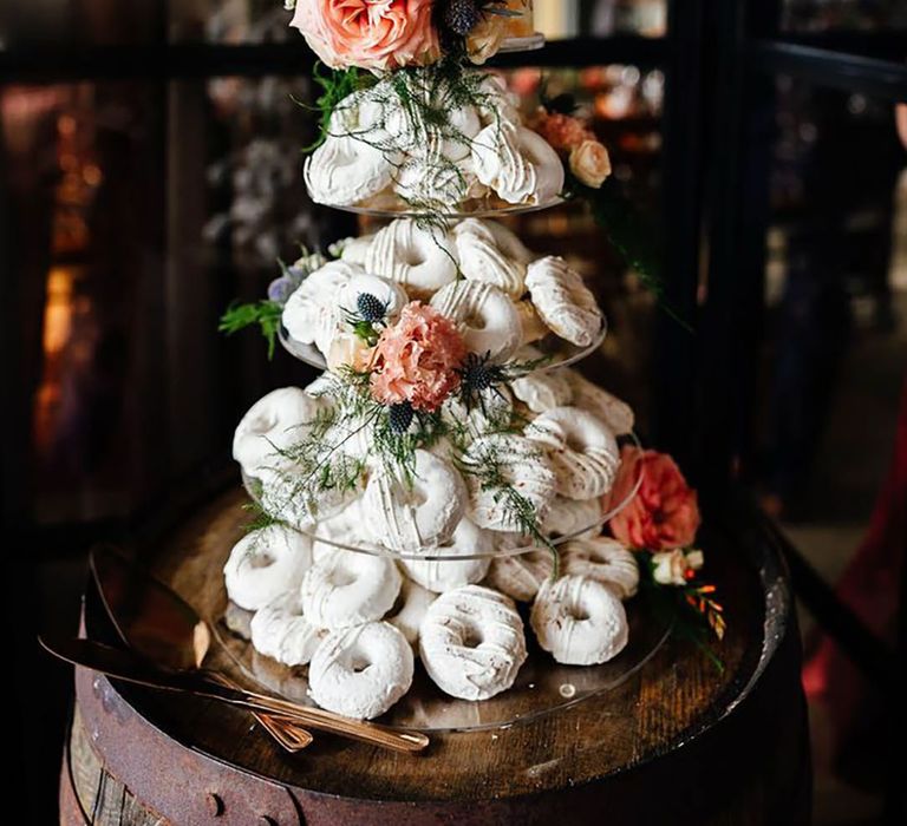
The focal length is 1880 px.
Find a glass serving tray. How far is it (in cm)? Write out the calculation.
Pixel: (476, 715)
Edges: (242, 680), (653, 655)
Span in pixels = √((653 − 242)² + (680 − 655)²) = 412 px
True span ≈ 33.4 cm
Distance from the camera = focal length × true span / span in pixels = 1880 × 33.4 / 412 = 152.4 cm
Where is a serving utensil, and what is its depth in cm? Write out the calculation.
Pixel: (226, 694)
Edges: (38, 637), (424, 747)
Span in pixels = √((424 − 38)² + (747 − 637)²) = 401 px
True span ≈ 31.4 cm
Distance from the camera = focal length × true span / span in pixels = 1880 × 31.4 / 401 = 147.2 cm
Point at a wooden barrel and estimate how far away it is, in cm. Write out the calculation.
Pixel: (468, 775)
Edges: (66, 758), (804, 716)
Span in pixels = √((804 − 66)² + (758 − 716)²) = 739 px
True span ≈ 56.9 cm
Distance from the camera = focal length × true span / span in pixels = 1880 × 56.9 / 739 = 144.8 cm
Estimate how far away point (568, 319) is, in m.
1.480
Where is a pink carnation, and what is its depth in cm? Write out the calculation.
Pixel: (417, 359)
Edges: (398, 404), (436, 310)
Span in pixels = √((436 − 398)² + (404 − 310)²) = 101 px
True span ≈ 7.4 cm
Distance from the camera = focal length × true span / span in pixels = 1880 × 7.4 / 101 = 137.7 cm
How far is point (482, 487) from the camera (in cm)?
146.7
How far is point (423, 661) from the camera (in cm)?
151.1
